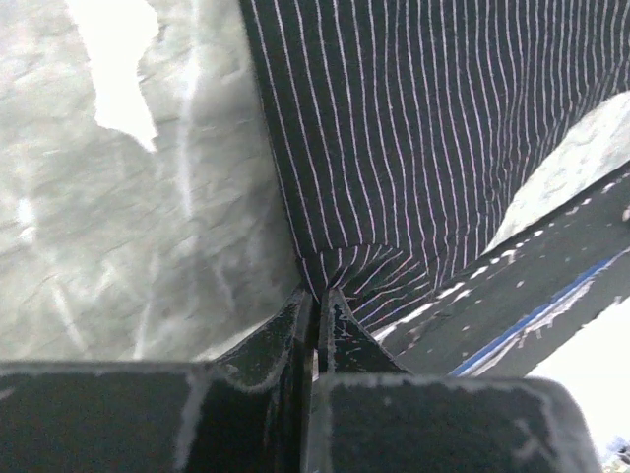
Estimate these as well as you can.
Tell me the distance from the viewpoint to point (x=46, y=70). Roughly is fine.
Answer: 9 cm
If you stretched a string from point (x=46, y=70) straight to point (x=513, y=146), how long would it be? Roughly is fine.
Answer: 16 cm
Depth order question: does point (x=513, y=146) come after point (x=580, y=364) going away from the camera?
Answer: nope
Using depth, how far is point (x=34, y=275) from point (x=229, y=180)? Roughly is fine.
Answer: 5 cm
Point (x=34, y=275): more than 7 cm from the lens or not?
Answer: yep
